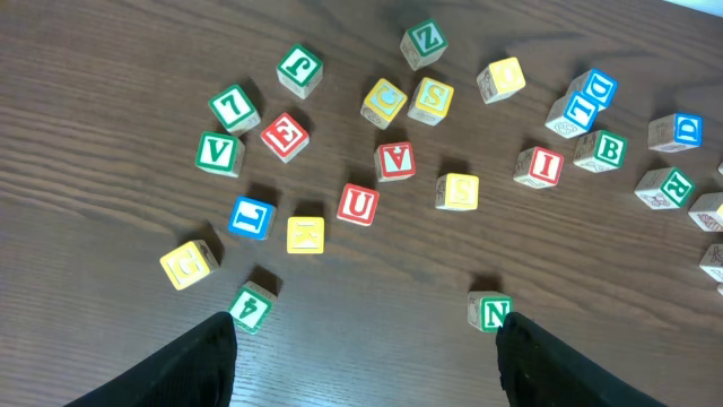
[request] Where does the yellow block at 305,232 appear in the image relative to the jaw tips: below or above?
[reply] above
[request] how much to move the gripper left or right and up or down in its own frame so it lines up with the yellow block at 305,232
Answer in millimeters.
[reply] left: 49; down: 85
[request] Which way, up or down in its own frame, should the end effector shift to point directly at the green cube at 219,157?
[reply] down
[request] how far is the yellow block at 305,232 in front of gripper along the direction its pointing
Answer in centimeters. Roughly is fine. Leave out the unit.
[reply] 20
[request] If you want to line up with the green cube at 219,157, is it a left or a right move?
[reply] left
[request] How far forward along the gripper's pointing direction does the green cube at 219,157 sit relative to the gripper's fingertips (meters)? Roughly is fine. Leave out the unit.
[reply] 0.22
